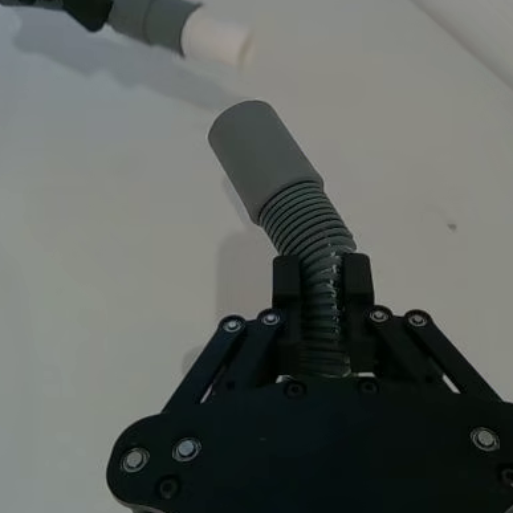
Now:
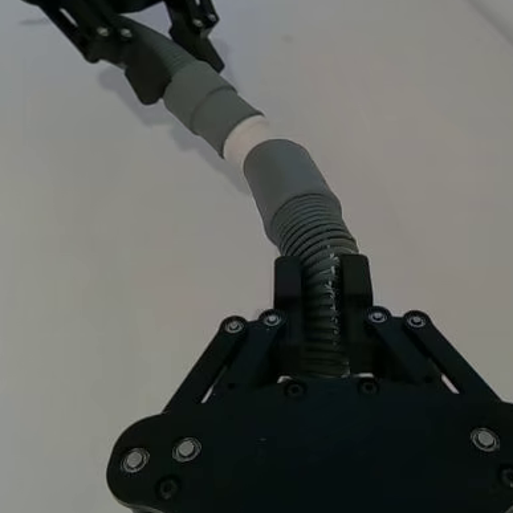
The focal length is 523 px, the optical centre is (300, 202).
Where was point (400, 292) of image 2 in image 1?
hidden
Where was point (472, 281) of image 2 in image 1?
[381, 236]
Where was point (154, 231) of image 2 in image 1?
[45, 220]
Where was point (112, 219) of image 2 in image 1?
out of view
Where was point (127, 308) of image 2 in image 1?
[22, 304]
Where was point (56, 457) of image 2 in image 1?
out of view
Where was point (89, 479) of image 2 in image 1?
out of view
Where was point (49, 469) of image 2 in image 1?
out of view
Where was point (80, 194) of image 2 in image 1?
out of view
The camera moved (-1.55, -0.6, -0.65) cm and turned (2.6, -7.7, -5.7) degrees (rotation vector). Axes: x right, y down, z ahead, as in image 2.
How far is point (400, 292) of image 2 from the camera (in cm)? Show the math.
Same point in image 1: hidden, so can't triangulate
Depth ≈ 31.2 cm
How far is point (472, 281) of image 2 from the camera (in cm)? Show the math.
Same point in image 1: (381, 236)
Lens distortion: small
With the camera's turn undone = (381, 236) rotated by (-2.6, 7.7, 5.7) degrees = (450, 273)
Parallax in x = 450 - 472 = -22 px
Pixels from centre = 450 - 300 = 150 px
Depth = (focal length · move right - pixels from centre · move ahead) / parallax = (523 · (-1.55) - 150 · (-0.65)) / (-22) = (-810.65 - (-97.5)) / (-22) = -713.15 / (-22) = 32.4 cm
